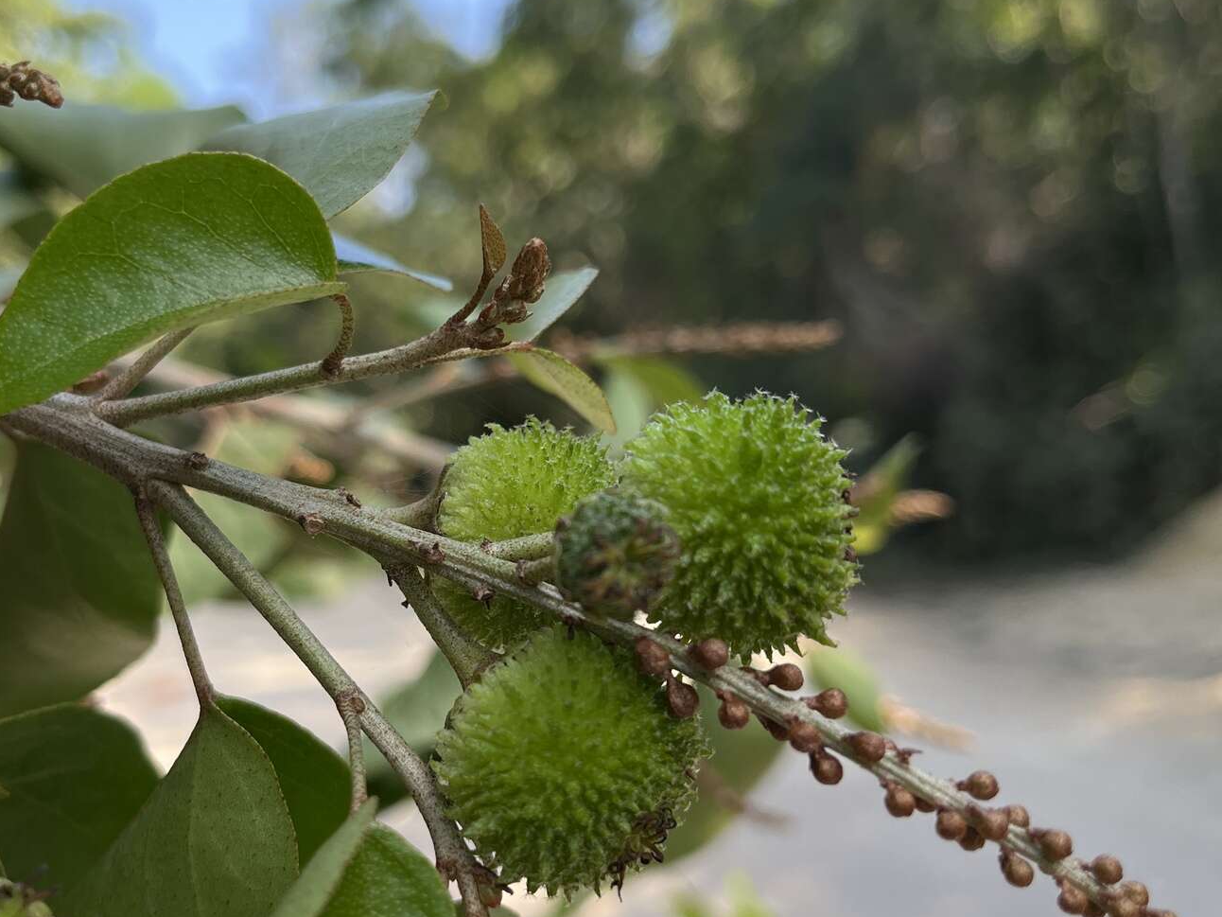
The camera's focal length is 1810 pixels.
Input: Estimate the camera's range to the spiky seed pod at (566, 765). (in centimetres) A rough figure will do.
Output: 13 cm or so.
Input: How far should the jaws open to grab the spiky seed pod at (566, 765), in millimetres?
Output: Close to 18 mm.
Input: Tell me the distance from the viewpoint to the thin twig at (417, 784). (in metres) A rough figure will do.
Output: The thin twig at (417, 784) sits about 0.13 m away.
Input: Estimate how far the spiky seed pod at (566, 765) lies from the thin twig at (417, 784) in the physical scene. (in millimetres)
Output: That's roughly 11 mm.
